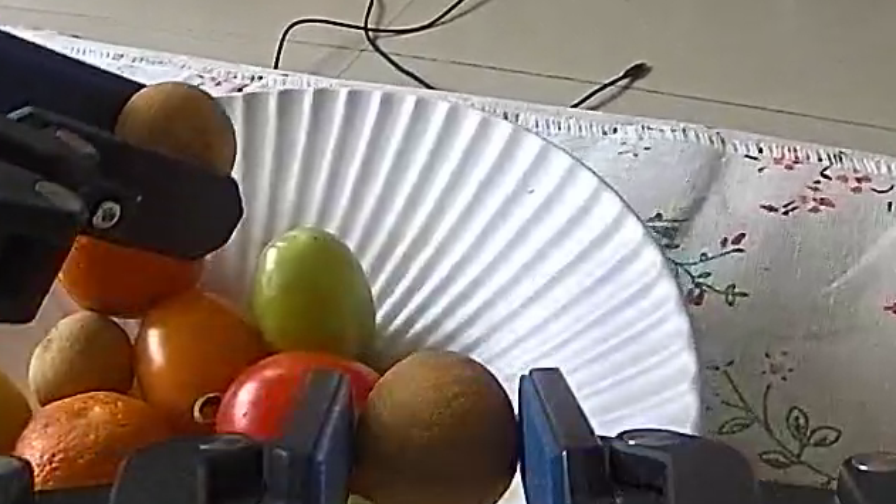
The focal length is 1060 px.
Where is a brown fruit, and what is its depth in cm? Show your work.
Position in the image: (176, 122)
Opposite edges: (127, 102), (235, 138)
Apparent size = √((235 − 127)² + (138 − 102)²) = 114 px
Actual size ≈ 2.2 cm
Distance from the camera = focal length × actual size ÷ apparent size = 1060 × 2.2 ÷ 114 = 20.5 cm
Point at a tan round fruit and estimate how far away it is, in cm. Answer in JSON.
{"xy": [438, 436], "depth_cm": 12.5}
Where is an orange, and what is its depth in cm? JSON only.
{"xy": [74, 442], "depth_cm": 19.9}
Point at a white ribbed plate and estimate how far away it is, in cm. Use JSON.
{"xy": [493, 250], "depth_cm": 23.9}
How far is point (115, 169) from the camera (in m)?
0.171
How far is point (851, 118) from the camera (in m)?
0.840
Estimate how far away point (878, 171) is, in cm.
27.7
